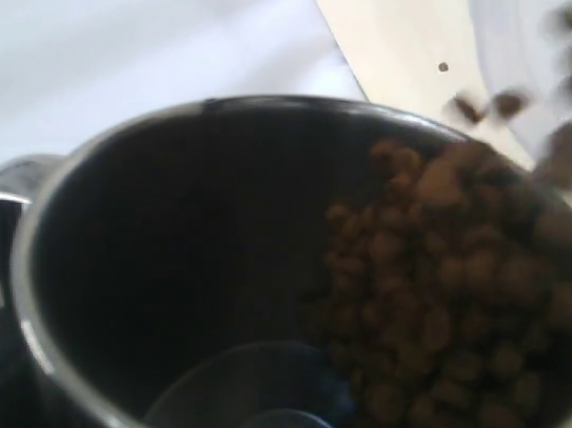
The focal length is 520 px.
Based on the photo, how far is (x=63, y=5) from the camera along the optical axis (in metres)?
0.540

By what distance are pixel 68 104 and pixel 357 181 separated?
488 millimetres

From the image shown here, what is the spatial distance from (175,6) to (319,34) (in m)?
0.162

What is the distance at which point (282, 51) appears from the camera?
1.880 ft

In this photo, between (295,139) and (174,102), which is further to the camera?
(174,102)

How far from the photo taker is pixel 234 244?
125mm

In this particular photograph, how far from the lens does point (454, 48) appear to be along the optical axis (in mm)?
388

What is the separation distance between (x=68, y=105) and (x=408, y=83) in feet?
1.118

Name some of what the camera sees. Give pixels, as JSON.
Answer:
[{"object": "steel mug", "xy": [95, 266]}, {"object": "kibble", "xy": [441, 298]}]

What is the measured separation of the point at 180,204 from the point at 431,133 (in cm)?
5.8

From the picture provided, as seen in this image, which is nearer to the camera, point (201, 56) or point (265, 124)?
point (265, 124)

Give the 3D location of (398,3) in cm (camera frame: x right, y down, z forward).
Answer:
(9.6, -17.9, 42.8)

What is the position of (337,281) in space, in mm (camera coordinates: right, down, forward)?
(10, 13, 99)

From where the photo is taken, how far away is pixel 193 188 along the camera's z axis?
11.6 cm

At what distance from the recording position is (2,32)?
526mm

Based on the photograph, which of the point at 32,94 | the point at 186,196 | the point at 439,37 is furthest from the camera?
the point at 32,94

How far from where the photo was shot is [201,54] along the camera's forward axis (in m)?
0.559

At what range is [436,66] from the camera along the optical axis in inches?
16.56
